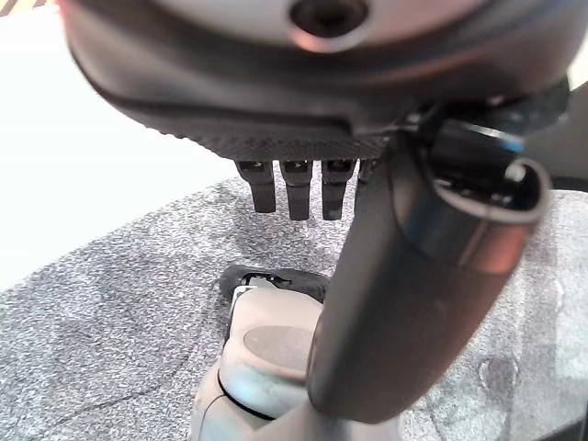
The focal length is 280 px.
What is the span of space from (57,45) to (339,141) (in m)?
0.623

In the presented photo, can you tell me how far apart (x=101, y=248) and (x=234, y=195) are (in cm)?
21.1

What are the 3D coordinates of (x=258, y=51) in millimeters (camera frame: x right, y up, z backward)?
(-8, 31, -48)

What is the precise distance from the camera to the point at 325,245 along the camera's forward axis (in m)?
0.485

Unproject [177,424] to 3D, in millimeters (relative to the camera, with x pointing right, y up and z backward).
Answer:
(-191, -288, -410)

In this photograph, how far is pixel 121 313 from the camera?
0.412 metres

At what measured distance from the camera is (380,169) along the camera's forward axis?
0.068 meters

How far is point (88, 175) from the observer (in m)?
0.427

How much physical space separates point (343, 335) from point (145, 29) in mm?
83

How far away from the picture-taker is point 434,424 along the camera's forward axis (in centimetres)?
47.7

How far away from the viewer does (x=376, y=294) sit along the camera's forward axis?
0.228ft

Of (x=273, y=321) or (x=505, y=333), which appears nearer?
(x=273, y=321)

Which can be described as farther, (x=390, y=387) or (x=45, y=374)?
(x=45, y=374)

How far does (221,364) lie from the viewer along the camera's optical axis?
0.504ft

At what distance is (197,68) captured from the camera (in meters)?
0.051

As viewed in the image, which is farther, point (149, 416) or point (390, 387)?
point (149, 416)

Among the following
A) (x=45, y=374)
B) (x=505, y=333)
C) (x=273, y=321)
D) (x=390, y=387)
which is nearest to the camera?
(x=390, y=387)

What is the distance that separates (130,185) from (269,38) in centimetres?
47.6

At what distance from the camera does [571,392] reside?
0.533 metres

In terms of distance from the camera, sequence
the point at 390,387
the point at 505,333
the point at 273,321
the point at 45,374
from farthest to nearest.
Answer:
the point at 505,333 → the point at 45,374 → the point at 273,321 → the point at 390,387

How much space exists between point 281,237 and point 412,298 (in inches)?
16.17

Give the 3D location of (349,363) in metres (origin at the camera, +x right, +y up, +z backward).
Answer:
(0.013, -0.041, -0.085)

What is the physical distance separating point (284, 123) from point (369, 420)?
3.98 inches
